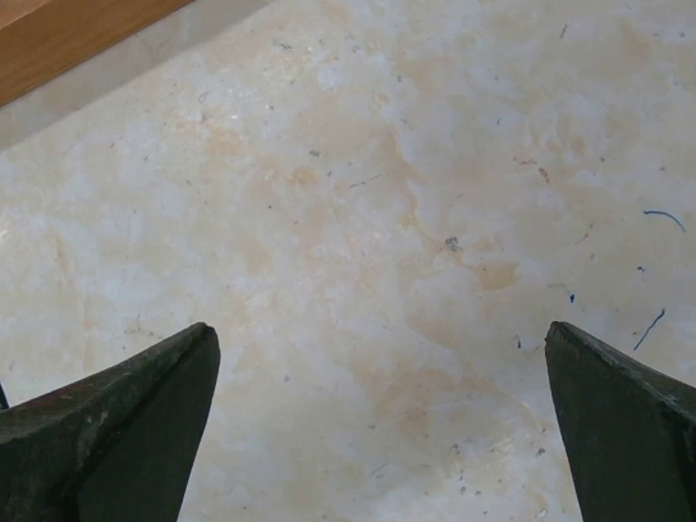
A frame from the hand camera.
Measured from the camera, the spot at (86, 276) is 32 centimetres away.
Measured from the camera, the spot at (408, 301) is 28 centimetres away.
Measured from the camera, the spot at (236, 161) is 30 centimetres away.
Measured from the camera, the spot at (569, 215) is 26 centimetres away.
